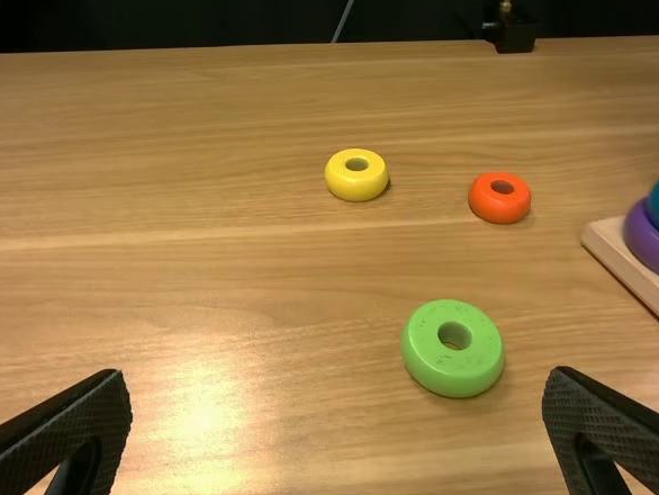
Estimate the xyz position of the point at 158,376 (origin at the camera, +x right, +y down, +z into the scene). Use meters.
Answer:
(-0.090, 0.068, 0.231)

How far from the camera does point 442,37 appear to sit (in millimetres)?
597

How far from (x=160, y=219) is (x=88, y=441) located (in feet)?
0.885

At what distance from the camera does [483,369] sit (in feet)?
0.694

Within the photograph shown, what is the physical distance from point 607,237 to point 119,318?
306 mm

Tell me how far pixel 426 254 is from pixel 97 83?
0.416m

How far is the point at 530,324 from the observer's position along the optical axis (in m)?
0.253

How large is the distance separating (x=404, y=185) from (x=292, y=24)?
33.0cm

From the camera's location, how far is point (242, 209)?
0.327m

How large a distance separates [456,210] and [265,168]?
157mm

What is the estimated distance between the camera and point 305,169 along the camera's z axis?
364 mm

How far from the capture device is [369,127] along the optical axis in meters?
0.412

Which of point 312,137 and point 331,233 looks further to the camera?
point 312,137

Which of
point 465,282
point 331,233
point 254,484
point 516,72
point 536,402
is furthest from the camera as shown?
point 516,72

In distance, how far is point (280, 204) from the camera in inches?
13.05

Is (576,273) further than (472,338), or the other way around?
(576,273)

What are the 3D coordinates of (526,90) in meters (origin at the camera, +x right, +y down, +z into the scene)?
(0.213, -0.169, 0.468)

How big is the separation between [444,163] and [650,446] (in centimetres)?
32.8

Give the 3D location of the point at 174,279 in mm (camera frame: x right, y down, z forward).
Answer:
(-98, 20, 279)

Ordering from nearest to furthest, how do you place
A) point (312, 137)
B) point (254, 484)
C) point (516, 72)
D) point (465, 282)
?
point (254, 484) < point (465, 282) < point (312, 137) < point (516, 72)

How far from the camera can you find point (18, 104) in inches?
17.67

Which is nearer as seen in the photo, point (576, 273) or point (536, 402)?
point (536, 402)

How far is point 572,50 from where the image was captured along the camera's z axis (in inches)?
21.58
